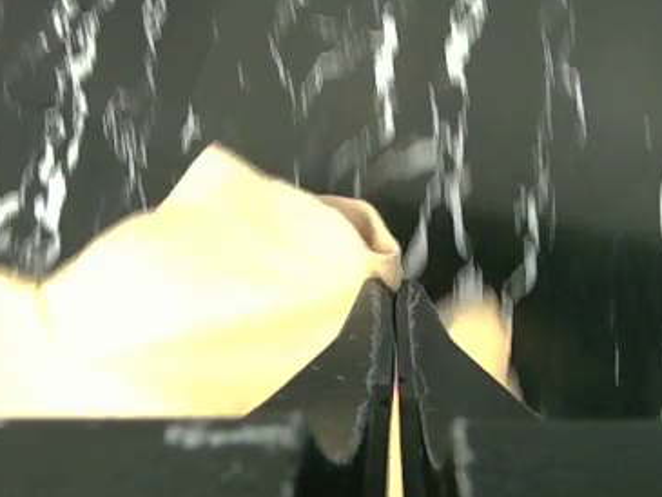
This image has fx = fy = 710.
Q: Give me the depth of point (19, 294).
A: 346 millimetres
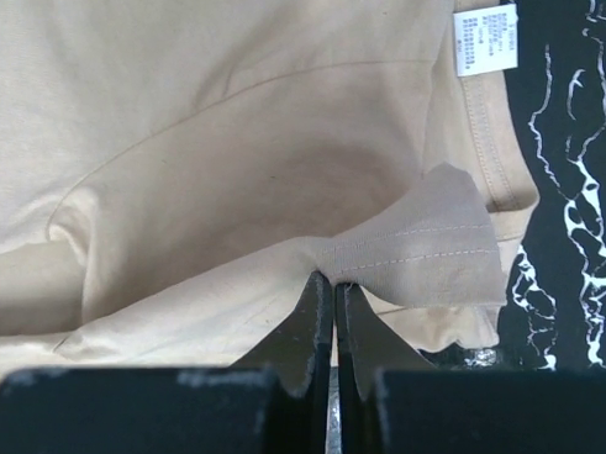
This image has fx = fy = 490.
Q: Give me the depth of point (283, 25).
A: 231 millimetres
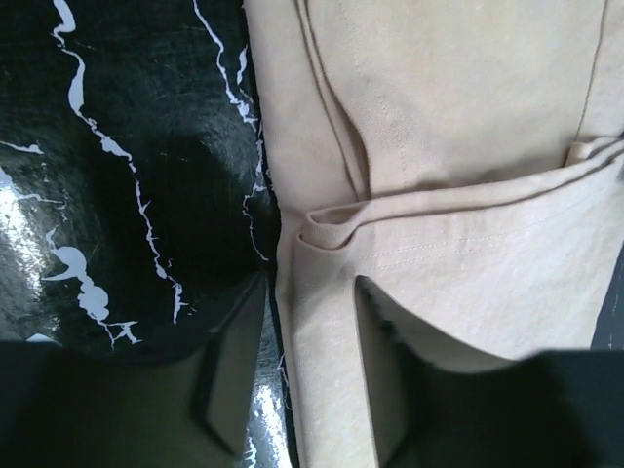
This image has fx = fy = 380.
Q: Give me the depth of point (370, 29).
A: 135 millimetres
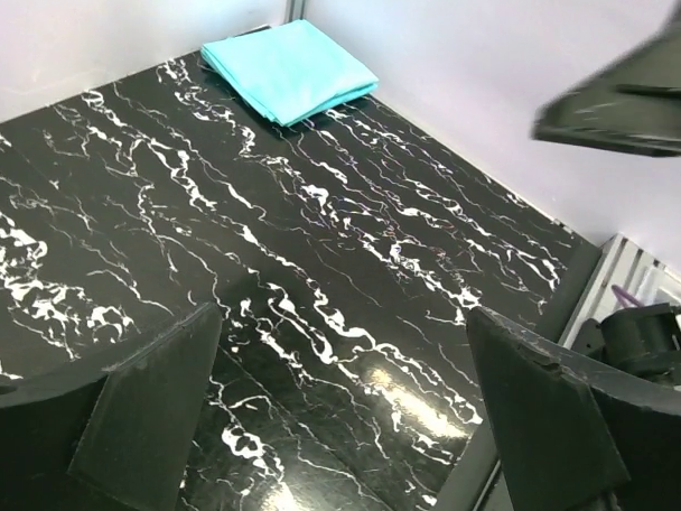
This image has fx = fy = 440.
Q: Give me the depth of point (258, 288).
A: 519 millimetres
